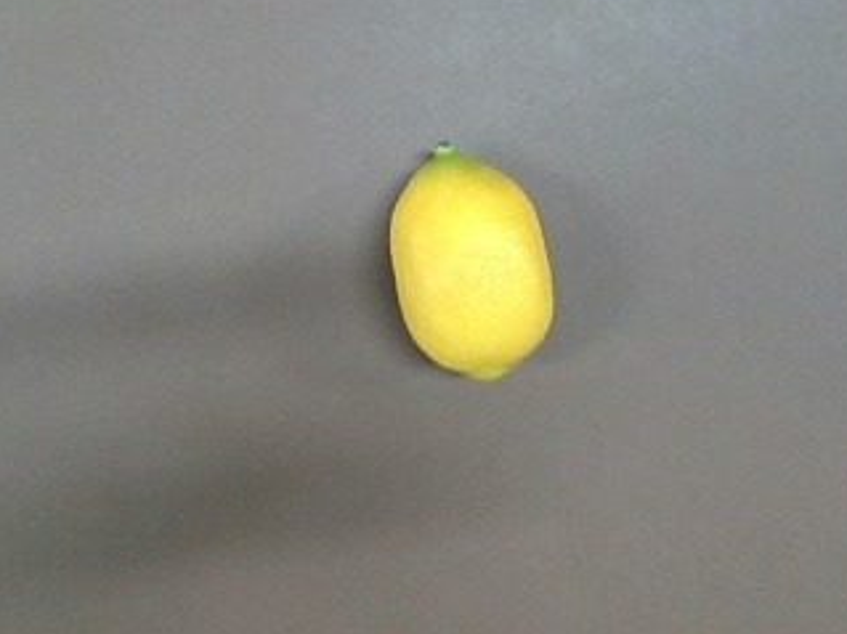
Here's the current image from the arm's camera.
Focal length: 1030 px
To pick up the lemon at <468, 263>, how wide is it across? Report lengths in inches. Reply in plain English.
Something like 2.3in.
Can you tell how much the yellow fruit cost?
No, I can't tell its price from the photo.
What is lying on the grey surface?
A lemon
How far does the lemon at <468, 263> lie from the point of view of this shot? Report lengths in inches. Reply in plain English.
It's about 14.9in away.
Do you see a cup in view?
No, there's no cup.
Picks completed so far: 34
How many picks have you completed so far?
34 picks
